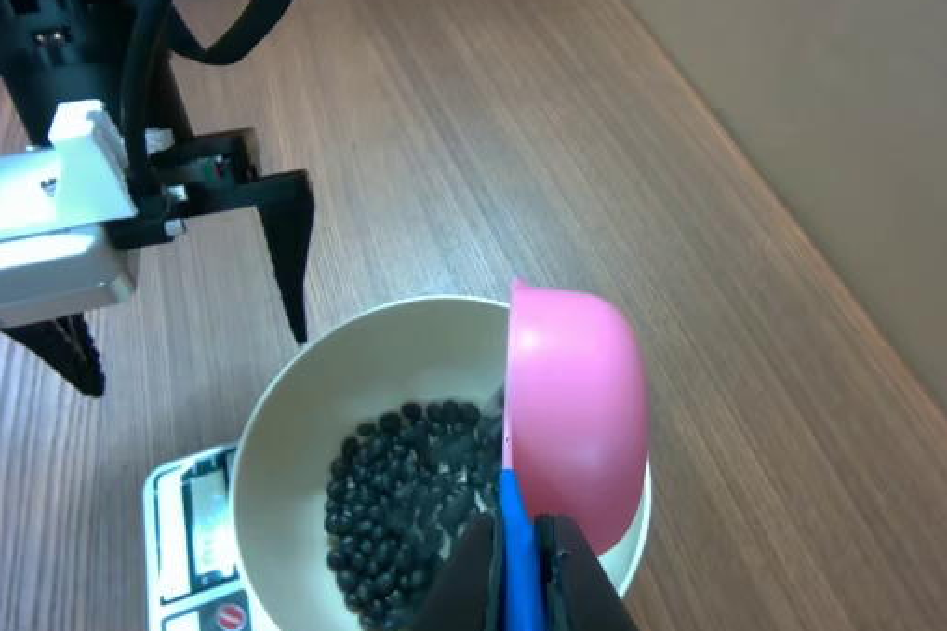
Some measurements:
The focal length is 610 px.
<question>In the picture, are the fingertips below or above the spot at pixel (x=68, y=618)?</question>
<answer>In the picture, the fingertips are above the spot at pixel (x=68, y=618).</answer>
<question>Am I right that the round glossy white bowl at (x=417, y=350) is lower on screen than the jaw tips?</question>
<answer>No.</answer>
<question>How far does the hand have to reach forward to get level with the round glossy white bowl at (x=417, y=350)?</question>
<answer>About 19.9 cm, forward only.</answer>
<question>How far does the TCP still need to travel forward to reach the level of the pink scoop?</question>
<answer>Approximately 3.6 cm.</answer>
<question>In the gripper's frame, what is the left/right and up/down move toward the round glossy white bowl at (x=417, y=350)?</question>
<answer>The sideways and vertical offset from the gripper's axis to the round glossy white bowl at (x=417, y=350) is 5.6 cm left and 6.8 cm down.</answer>
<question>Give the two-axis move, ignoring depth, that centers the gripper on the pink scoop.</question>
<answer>1.0 cm right and 0.1 cm up in the gripper frame.</answer>
